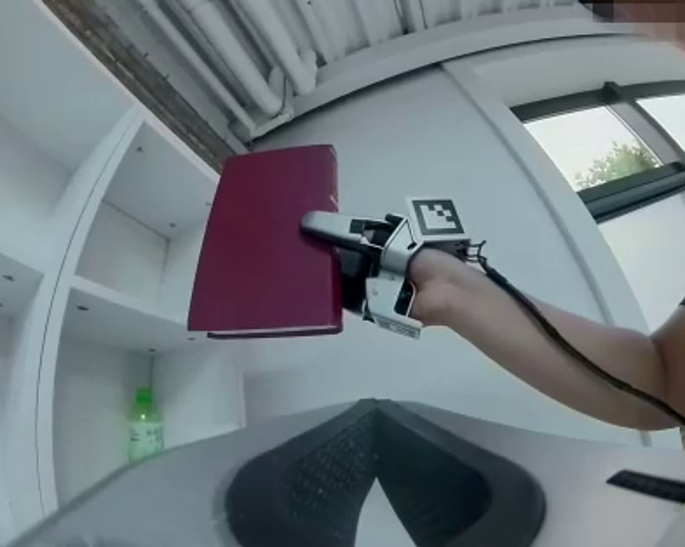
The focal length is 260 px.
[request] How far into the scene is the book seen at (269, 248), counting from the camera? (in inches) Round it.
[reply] 12 in
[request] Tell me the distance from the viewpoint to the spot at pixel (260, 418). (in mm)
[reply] 731 mm
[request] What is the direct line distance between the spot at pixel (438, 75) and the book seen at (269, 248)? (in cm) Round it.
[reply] 127 cm
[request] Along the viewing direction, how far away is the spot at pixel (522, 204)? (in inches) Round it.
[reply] 26 in
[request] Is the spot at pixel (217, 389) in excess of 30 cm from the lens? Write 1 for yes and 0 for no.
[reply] 1
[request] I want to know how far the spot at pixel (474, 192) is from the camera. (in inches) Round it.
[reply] 29 in
